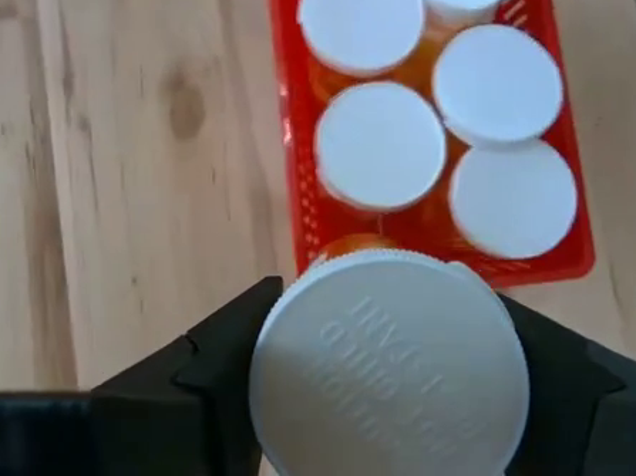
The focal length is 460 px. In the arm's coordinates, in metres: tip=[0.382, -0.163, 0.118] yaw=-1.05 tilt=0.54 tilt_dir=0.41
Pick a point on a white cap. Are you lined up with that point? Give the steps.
White cap: pixel (390, 391)
Where the gripper would land: (377, 304)
Offset right in the picture ≈ -0.004 m
Offset up in the picture ≈ -0.015 m
Picture right, in the arm's axes = (cos(yaw), sin(yaw)) = (cos(-1.05), sin(-1.05)) = (0.498, -0.867)
Picture up, in the arm's axes = (-sin(yaw), cos(yaw)) = (0.867, 0.498)
Move = offset right × picture right + offset up × picture up = -0.004 × (0.498, -0.867) + (-0.015) × (0.867, 0.498) = (-0.015, -0.004) m
Goal = tip + move = (0.382, -0.163) + (-0.015, -0.004) = (0.367, -0.167) m
Distance to move = √((-0.015)² + (-0.004)²) = 0.016 m
Lined up (within 0.02 m)? 0.016 < 0.02, so yes
